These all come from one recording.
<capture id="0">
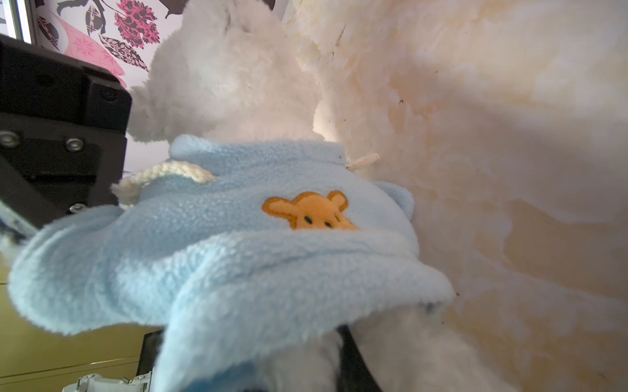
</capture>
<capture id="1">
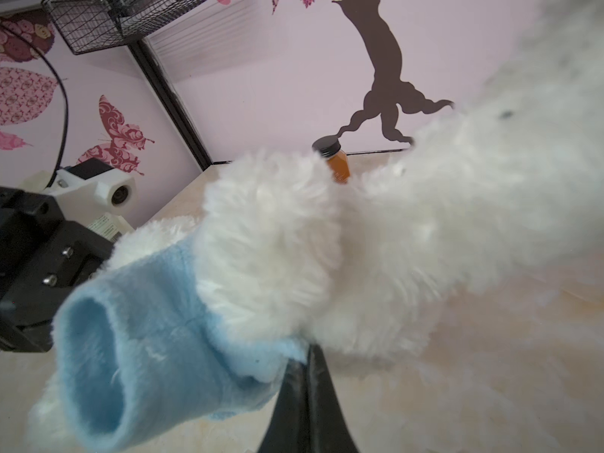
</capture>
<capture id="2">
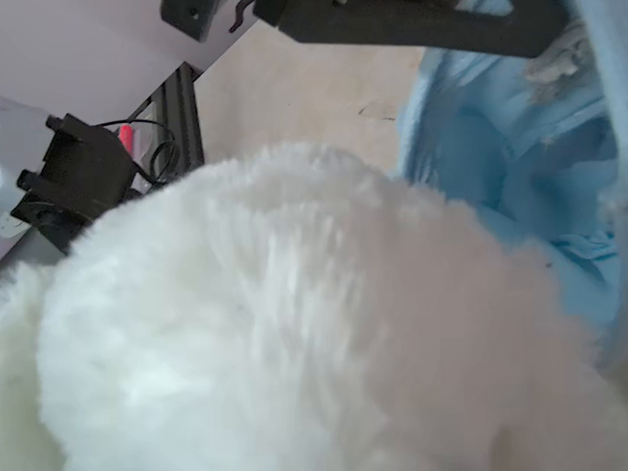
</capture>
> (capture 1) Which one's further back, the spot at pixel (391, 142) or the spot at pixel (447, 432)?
spot at pixel (391, 142)
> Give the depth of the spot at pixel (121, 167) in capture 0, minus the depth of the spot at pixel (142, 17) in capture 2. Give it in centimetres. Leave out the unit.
-48.1
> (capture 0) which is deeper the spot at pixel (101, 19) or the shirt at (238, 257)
spot at pixel (101, 19)
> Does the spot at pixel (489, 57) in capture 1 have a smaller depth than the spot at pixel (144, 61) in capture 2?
yes
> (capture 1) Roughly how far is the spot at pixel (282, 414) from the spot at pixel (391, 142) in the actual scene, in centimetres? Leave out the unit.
54.9
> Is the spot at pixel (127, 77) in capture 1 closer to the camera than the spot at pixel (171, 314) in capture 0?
no
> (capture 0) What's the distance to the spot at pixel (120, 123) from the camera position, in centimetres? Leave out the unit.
13.5
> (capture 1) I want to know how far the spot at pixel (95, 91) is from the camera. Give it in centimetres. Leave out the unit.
59.5
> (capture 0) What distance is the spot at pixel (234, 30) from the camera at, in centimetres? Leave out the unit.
13.1
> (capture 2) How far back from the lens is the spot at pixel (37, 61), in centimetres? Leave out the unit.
61.2
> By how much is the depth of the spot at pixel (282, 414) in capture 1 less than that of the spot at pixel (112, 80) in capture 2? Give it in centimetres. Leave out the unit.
59.0
